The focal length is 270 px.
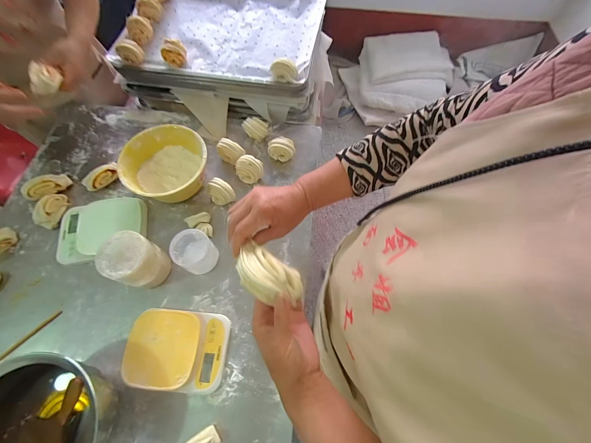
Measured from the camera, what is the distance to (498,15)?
1.63 m

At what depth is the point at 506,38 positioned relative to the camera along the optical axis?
1.69m

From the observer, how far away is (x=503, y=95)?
0.20m

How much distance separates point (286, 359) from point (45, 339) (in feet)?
1.88

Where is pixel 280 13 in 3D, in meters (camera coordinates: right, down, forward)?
(-0.048, -0.669, 0.858)

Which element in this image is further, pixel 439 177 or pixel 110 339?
pixel 110 339

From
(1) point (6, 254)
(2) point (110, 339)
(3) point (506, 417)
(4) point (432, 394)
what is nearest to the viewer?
(3) point (506, 417)

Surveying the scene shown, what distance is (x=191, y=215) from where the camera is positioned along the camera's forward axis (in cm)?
67.9

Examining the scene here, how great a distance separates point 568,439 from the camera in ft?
0.37

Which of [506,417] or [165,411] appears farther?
[165,411]

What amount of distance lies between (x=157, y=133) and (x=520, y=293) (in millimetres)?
765

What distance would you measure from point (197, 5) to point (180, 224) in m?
0.75

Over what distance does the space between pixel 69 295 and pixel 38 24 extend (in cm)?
66.7

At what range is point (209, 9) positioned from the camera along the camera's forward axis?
2.864 feet

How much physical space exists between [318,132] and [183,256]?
511mm

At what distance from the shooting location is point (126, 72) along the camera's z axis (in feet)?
2.64

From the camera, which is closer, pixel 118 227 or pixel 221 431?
pixel 221 431

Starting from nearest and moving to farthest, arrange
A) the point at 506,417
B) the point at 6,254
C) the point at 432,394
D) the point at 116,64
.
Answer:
the point at 506,417
the point at 432,394
the point at 6,254
the point at 116,64

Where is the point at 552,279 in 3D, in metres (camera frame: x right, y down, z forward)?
(0.115, 0.026, 0.119)

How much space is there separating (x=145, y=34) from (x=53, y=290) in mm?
751

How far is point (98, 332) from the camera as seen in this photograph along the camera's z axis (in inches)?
22.61

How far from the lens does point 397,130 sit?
0.38m

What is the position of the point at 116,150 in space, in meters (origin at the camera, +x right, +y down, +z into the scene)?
(-0.512, -0.205, 0.762)
